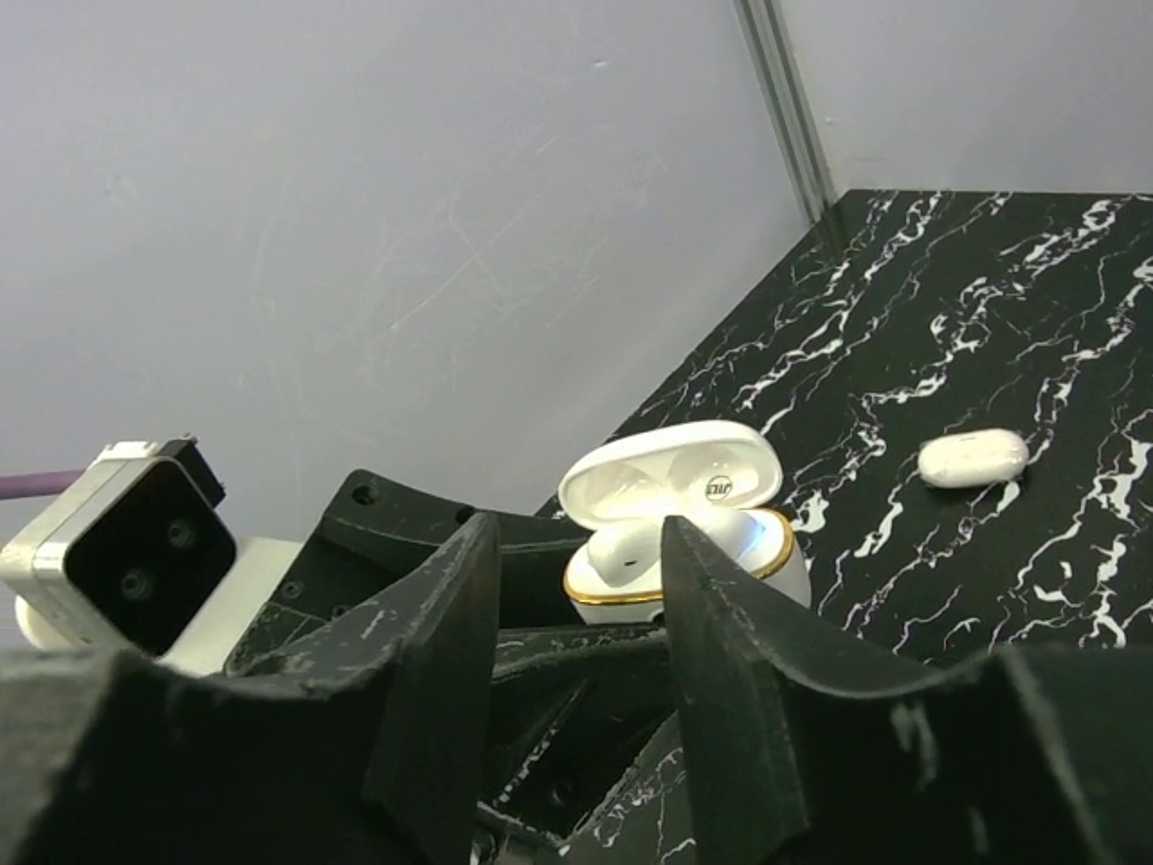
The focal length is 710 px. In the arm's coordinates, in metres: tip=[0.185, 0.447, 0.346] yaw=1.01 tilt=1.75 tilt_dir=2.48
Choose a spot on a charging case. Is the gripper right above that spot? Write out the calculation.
Charging case: pixel (674, 469)
Where the gripper would land: (603, 568)
Error right in the picture ~ 0.021 m
Error up in the picture ~ 0.015 m
Picture right, in the arm's axes = (cos(yaw), sin(yaw)) = (cos(1.01), sin(1.01)) = (0.532, 0.847)
Picture up, in the arm's axes = (-sin(yaw), cos(yaw)) = (-0.847, 0.532)
Move = error right * picture right + error up * picture up = 0.021 * (0.532, 0.847) + 0.015 * (-0.847, 0.532) = (-0.002, 0.026) m
Goal = tip + move = (0.185, 0.447) + (-0.002, 0.026) = (0.183, 0.473) m
Length of the move = sqrt((-0.002)**2 + 0.026**2) = 0.026 m
Lined up (within 0.02 m)? 0.026 >= 0.02, so no
